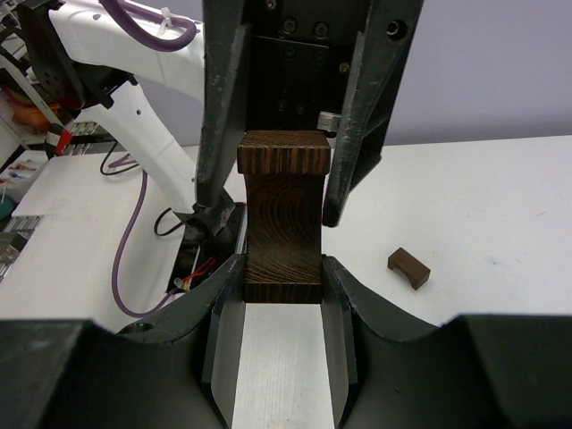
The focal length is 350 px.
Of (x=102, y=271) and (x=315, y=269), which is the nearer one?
(x=315, y=269)

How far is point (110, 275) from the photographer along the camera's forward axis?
0.67 meters

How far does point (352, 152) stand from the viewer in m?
0.13

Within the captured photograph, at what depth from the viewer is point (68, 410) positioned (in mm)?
34

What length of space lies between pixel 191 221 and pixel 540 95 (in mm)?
691

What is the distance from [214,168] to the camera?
0.13m

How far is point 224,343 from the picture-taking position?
90 millimetres

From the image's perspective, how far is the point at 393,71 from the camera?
15.4 cm

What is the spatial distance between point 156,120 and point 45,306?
0.45 metres

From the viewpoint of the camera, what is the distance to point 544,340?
0.104 ft

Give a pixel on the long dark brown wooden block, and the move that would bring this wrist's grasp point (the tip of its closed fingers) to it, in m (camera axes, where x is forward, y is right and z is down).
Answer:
(284, 223), offset (-0.015, 0.001, -0.017)

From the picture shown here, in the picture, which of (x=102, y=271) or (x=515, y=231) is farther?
(x=102, y=271)

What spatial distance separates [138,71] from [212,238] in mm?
305

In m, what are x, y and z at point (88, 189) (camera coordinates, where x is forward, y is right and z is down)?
(0.850, -0.471, -0.058)

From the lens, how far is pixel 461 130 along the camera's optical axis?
2.466ft

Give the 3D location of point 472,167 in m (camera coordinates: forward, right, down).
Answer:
(0.677, 0.367, -0.088)

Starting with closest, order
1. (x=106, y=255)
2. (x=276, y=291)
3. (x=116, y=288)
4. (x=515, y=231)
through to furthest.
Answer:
(x=276, y=291) → (x=515, y=231) → (x=116, y=288) → (x=106, y=255)

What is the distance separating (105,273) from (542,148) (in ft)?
2.89
